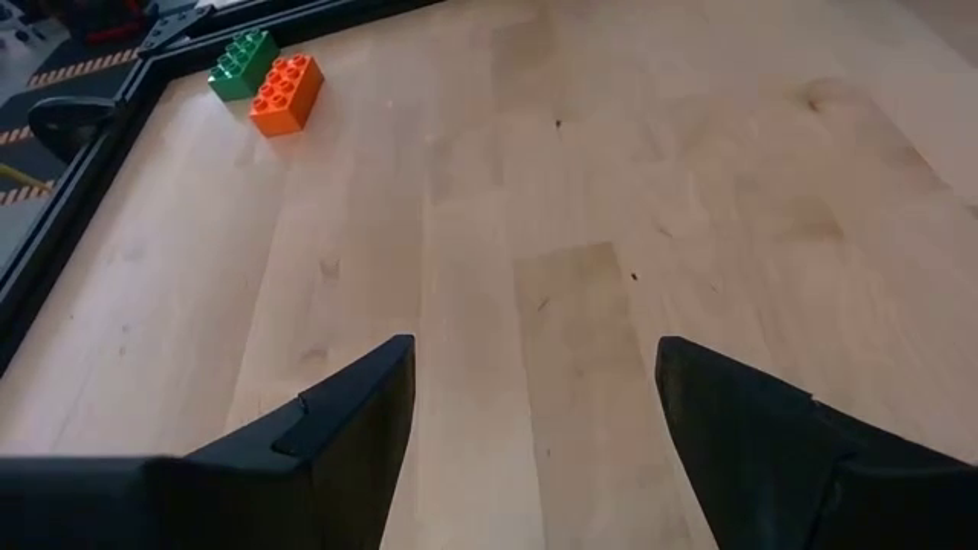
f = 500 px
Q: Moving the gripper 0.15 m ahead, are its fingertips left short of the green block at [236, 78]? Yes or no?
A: yes
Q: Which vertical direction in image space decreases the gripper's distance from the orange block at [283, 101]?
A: up
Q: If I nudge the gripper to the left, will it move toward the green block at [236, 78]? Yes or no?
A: yes
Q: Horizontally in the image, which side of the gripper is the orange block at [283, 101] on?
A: left
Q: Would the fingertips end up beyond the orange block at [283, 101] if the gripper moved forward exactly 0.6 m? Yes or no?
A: yes
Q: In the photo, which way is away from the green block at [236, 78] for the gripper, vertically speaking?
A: down
